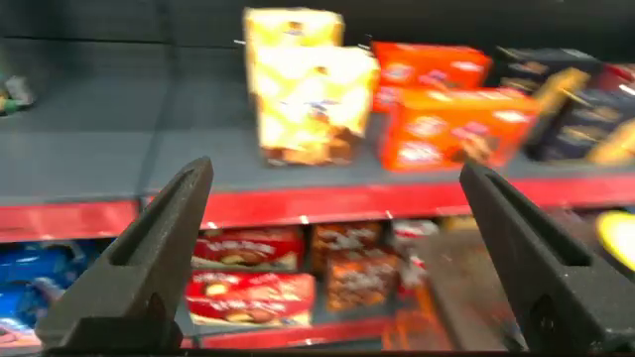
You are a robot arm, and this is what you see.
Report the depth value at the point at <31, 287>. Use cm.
It's 55.6 centimetres away.
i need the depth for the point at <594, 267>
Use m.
0.075 metres from the camera.
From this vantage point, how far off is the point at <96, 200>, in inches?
The camera is 12.9 inches from the point at <96, 200>.
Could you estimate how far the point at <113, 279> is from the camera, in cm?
About 7.0 centimetres from the camera.
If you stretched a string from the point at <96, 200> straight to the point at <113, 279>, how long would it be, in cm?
The distance is about 31.3 centimetres.
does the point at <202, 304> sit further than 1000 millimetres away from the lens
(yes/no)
no
